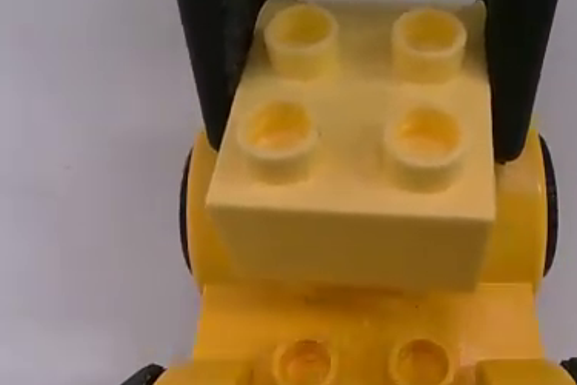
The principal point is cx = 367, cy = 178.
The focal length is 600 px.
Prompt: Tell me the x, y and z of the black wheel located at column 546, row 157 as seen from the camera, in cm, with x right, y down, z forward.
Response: (3.0, -0.3, 9.9)

